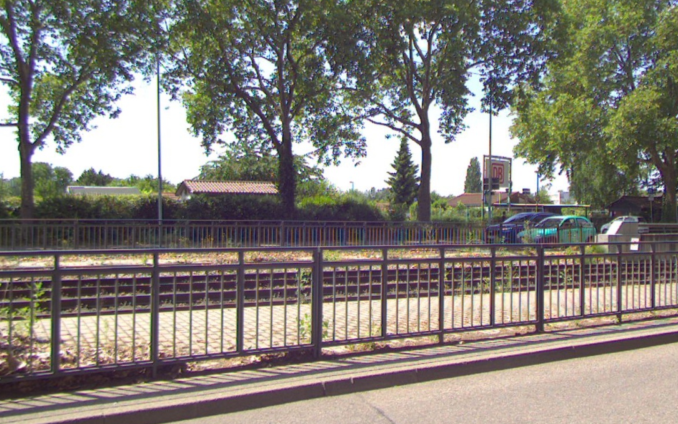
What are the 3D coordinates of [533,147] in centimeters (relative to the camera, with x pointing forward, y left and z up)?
(5139, -1626, 521)

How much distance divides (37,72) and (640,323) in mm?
29253

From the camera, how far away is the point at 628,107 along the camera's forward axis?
4234 cm

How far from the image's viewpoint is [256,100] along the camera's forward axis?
3567cm

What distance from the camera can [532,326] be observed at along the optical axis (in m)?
6.84

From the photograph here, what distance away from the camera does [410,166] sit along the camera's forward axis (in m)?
72.3

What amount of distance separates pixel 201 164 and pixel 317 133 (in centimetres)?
1360

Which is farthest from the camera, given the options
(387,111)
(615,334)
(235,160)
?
(235,160)

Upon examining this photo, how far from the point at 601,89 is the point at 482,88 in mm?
16852

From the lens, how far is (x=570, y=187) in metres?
67.8

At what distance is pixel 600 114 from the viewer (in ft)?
150

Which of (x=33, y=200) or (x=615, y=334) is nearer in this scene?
(x=615, y=334)

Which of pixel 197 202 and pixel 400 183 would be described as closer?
pixel 197 202

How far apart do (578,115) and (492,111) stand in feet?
39.6

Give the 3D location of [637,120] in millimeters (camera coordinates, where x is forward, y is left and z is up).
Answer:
(42326, -20438, 6052)

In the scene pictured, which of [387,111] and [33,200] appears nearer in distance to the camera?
[33,200]

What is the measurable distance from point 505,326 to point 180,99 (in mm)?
32043

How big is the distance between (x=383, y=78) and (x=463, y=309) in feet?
108

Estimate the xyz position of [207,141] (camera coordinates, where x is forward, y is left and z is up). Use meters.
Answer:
(32.26, 6.93, 3.57)

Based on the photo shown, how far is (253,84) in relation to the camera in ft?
111

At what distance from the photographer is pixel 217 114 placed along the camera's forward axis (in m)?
37.7

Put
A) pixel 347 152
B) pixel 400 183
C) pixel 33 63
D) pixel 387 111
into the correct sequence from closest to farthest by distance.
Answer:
pixel 33 63
pixel 387 111
pixel 347 152
pixel 400 183

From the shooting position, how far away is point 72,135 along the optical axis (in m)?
31.5
